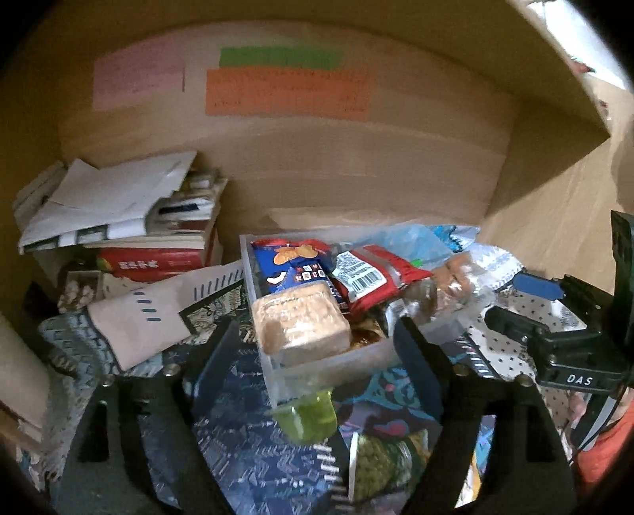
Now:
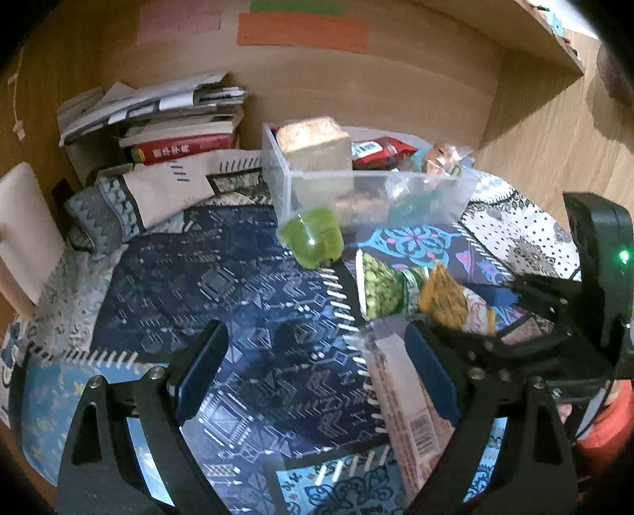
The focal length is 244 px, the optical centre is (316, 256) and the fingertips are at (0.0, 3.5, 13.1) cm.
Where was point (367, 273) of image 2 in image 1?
[360, 459]
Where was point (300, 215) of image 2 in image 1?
[290, 406]
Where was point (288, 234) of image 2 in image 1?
[279, 420]
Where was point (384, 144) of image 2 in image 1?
[387, 270]
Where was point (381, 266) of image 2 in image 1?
[376, 449]
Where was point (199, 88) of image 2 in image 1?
[155, 204]
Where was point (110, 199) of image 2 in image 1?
[81, 335]
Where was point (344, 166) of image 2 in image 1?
[338, 351]
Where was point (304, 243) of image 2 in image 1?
[296, 431]
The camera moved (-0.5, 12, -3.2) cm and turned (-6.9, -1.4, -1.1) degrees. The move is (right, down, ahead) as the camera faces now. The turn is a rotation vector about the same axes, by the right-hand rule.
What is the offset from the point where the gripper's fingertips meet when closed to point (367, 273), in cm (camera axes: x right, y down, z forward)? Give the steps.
Match in image 1: (360, 459)
Lens distortion: too large to triangulate
Estimated depth ≈ 17.6 cm
Right of the camera = (x − centre x) × depth ÷ focal length = (367 − 316) × 17.6 ÷ 244 = 3.7 cm
Down from the camera = (y − centre y) × depth ÷ focal length = (273 − 256) × 17.6 ÷ 244 = 1.2 cm
From the fingertips = (right, down, depth) − fingertips = (3.7, 1.2, 17.6) − (0.0, 3.5, 13.1) = (3.7, -2.3, 4.5) cm
Between the fingers? no
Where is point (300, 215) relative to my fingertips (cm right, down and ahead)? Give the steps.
Match in image 1: (290, 406)
Lens distortion: too large to triangulate
Estimated depth ≈ 19.1 cm
Right of the camera = (x − centre x) × depth ÷ focal length = (300 − 316) × 19.1 ÷ 244 = -1.3 cm
Down from the camera = (y − centre y) × depth ÷ focal length = (215 − 256) × 19.1 ÷ 244 = -3.2 cm
From the fingertips = (right, down, depth) − fingertips = (-1.3, -3.2, 19.1) − (0.0, 3.5, 13.1) = (-1.3, -6.7, 6.0) cm
Between the fingers? no
